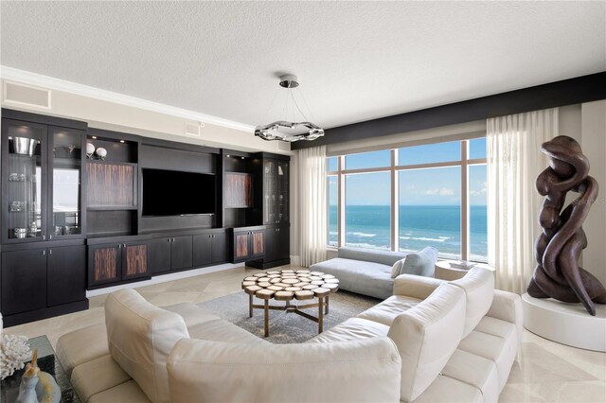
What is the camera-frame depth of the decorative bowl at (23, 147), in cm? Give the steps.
Opposite edges: (12, 142), (38, 142)
Real size across the view ≈ 31.0 cm
Size in the image = 38 − 12 = 26 px
Focal length ≈ 290 px
Depth = focal length × real size / size in the image = 290 × 31.0 / 26 = 345.8 cm
